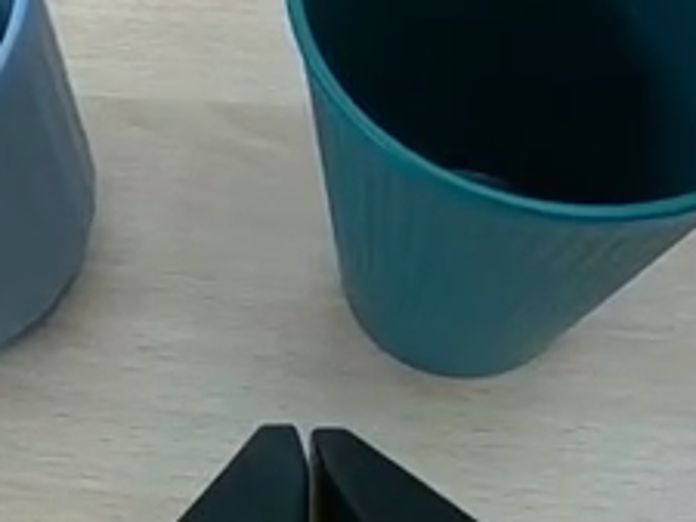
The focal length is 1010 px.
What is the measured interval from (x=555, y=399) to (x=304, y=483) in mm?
159

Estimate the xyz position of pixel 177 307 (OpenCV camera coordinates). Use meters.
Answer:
(-0.042, 0.011, 0.242)

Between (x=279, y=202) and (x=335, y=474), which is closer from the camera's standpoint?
(x=335, y=474)

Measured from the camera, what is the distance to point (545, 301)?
17.8 centimetres

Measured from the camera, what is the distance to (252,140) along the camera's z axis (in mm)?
263

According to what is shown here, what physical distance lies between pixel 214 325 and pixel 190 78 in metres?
0.072

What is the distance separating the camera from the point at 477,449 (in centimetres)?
23.3

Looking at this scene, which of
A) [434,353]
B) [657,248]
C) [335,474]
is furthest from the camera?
[434,353]

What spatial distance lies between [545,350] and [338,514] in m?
0.166

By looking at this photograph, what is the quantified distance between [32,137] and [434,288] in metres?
0.079

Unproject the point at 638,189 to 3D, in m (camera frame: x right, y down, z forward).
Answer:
(0.058, -0.014, 0.215)

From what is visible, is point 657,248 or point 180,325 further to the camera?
point 180,325

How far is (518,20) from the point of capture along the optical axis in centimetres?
21.0

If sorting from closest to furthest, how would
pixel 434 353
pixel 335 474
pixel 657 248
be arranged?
pixel 335 474 → pixel 657 248 → pixel 434 353

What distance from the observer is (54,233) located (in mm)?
212

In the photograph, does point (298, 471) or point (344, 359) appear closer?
point (298, 471)

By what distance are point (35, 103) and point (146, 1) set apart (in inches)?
4.34

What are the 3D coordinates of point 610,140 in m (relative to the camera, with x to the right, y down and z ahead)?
(0.054, -0.025, 0.219)

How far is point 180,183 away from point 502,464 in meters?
0.105

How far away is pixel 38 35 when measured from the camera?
17.5 cm

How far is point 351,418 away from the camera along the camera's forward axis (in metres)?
0.234

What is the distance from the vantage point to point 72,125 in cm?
21.4

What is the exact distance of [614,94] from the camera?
212 millimetres
